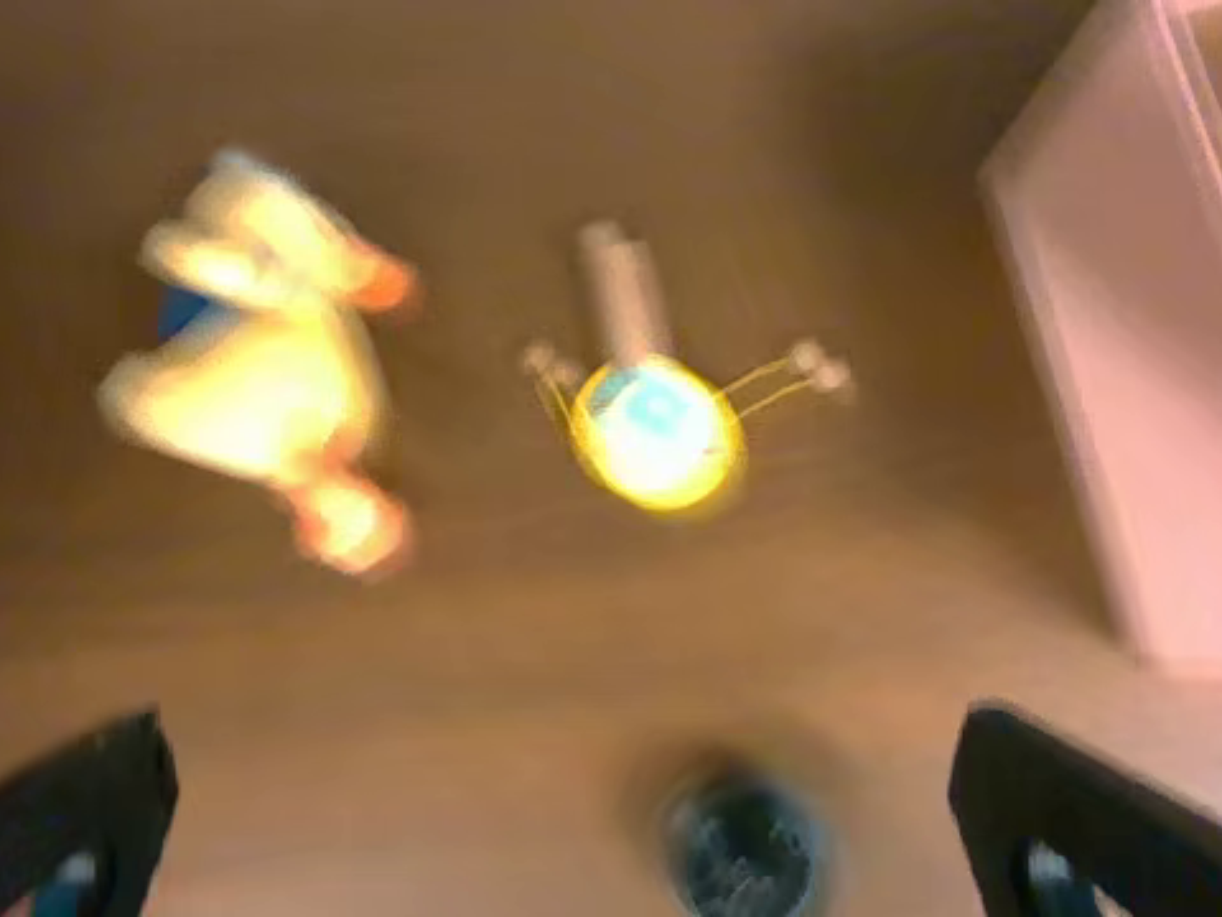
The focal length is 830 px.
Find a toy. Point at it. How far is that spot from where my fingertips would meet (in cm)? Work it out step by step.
Where the fingertips would meet: pixel (559, 753), depth ≈ 9.5 cm
Toy: pixel (250, 398), depth ≈ 28.1 cm
Forward = object depth - fingertip depth = 28.1 - 9.5 = 18.6 cm
Right of the fingertips ≈ -10.7 cm
Down from the fingertips ≈ -5.5 cm
Total distance = √(forward² + right² + down²) = √(18.6² + (-10.7)² + (-5.5)²) = 22.2 cm
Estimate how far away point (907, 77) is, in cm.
33.5
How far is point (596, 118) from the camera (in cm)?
35.0
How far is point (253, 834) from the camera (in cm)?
30.6
